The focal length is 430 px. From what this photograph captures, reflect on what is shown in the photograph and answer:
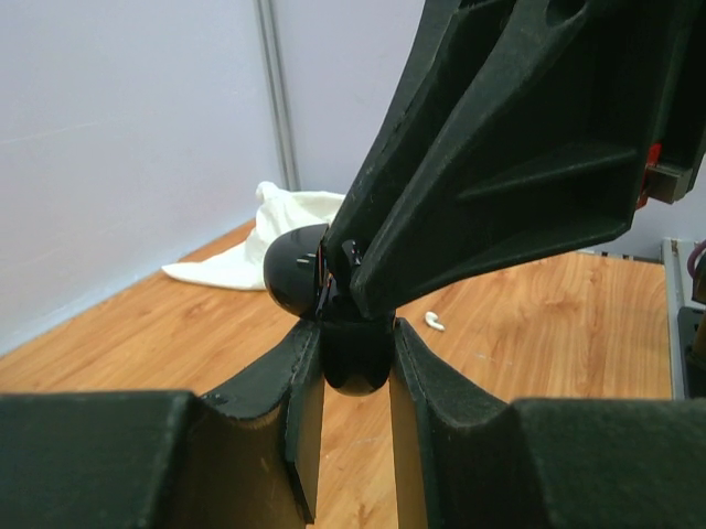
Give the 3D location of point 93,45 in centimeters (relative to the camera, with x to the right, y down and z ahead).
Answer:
(-36.4, -30.4, 58.0)

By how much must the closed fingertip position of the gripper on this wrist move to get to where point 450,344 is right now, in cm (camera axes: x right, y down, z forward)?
(10.4, 6.8, 34.2)

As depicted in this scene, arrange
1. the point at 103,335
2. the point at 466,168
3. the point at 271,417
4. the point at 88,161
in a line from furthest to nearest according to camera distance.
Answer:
1. the point at 88,161
2. the point at 103,335
3. the point at 466,168
4. the point at 271,417

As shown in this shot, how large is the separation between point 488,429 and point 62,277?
2.344ft

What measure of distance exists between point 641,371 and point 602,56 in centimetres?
42.8

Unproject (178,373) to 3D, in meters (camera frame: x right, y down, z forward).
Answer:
(-0.205, 0.118, 0.483)

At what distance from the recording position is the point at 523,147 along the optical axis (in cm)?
10.7

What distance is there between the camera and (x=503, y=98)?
3.64 inches

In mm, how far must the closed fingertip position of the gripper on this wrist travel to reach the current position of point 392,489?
250

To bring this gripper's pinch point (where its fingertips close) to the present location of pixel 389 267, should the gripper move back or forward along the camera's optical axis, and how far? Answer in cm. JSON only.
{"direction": "back", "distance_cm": 4.3}

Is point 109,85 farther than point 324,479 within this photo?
Yes

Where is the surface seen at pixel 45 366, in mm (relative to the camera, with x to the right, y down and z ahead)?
(-375, 117, 508)

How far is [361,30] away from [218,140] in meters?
0.33

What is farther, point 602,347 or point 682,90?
point 602,347

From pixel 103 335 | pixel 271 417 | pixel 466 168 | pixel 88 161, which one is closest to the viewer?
pixel 271 417

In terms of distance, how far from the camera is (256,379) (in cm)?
8.6

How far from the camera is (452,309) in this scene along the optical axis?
1.822ft

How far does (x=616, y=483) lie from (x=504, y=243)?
0.10 metres

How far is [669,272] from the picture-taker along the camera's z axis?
1.929ft

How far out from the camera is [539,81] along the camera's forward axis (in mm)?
98

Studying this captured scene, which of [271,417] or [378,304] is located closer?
[271,417]

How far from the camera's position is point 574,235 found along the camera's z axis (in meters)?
0.12

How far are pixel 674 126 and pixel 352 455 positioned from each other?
34.0cm

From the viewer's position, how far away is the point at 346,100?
2.745ft

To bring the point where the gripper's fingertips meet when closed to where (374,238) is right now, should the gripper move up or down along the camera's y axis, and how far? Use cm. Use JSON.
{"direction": "up", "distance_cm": 2.6}

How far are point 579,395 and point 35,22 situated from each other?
747mm

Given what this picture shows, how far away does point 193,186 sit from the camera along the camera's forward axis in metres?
0.77
